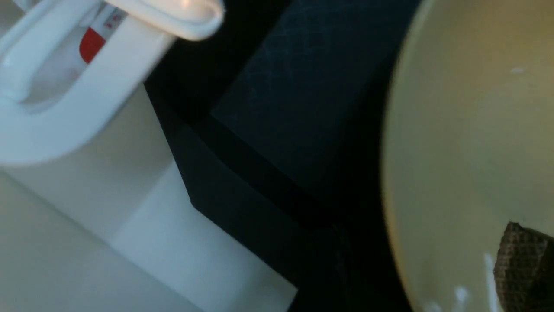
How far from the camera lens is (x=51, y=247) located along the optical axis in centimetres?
21.2

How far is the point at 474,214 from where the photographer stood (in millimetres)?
208

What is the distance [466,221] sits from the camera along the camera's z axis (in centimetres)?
20.2

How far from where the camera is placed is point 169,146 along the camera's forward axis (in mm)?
214

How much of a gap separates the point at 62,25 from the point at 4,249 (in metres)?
0.15

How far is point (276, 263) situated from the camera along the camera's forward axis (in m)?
0.20

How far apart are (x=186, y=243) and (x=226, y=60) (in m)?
0.10

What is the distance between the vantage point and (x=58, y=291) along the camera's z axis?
0.711 ft

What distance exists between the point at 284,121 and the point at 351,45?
5.6 centimetres

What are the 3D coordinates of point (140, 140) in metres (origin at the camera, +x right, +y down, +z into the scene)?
(-0.076, -0.011, 0.213)

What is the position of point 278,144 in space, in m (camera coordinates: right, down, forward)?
(0.000, -0.009, 0.216)

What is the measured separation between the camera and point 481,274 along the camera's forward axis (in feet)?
0.64

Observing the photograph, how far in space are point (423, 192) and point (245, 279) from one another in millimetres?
112

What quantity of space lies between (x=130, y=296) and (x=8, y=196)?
84 mm

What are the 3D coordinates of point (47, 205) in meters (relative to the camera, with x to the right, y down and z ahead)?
(-0.123, 0.024, 0.210)

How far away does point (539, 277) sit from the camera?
0.353ft

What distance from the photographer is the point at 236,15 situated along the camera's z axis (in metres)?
0.20
